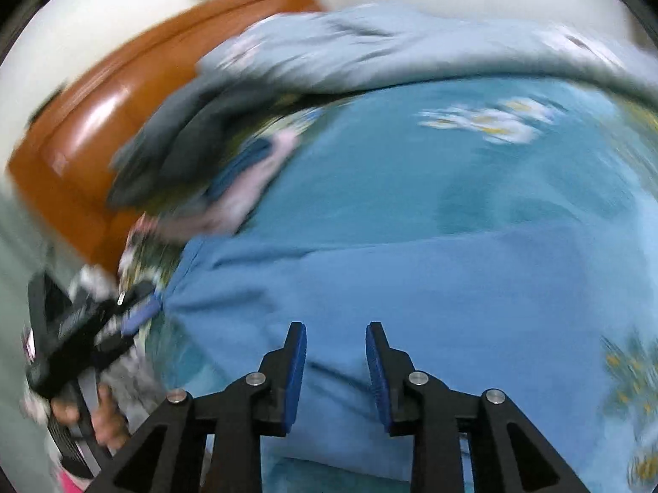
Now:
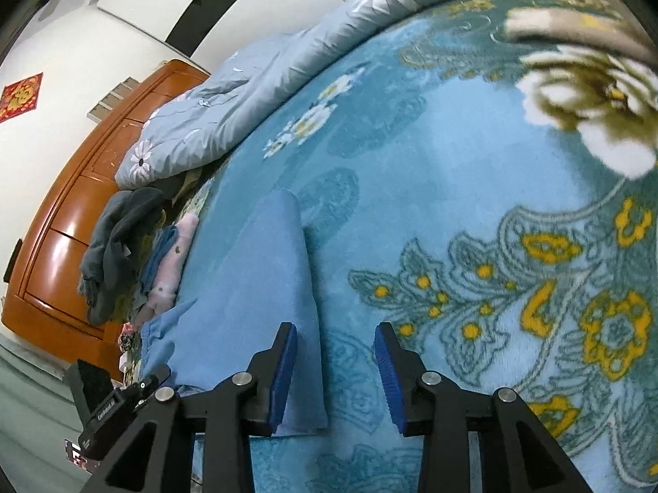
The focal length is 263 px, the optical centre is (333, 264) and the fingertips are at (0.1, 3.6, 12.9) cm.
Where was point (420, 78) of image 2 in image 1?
[625, 171]
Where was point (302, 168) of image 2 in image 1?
[507, 174]
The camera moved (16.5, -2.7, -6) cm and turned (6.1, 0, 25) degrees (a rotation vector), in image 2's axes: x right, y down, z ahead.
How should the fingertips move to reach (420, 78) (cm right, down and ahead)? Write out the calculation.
Match in image 1: (625, 171)
Lens distortion: too large to triangulate
Estimated depth ≈ 20.5 cm
Right of the camera ≈ 8.8 cm
Down from the camera ≈ -18.8 cm
From the fingertips = (right, down, depth) − fingertips = (8.8, -18.8, 20.5) − (0.1, 3.6, 12.9) = (8.7, -22.4, 7.6) cm
Between the fingers? no
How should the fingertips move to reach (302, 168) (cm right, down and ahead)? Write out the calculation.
Match in image 1: (507, 174)
Lens distortion: too large to triangulate
Estimated depth ≈ 28.3 cm
Right of the camera ≈ -3.6 cm
Down from the camera ≈ -10.9 cm
From the fingertips = (right, down, depth) − fingertips = (-3.6, -10.9, 28.3) − (0.1, 3.6, 12.9) = (-3.7, -14.5, 15.4) cm
Between the fingers? no
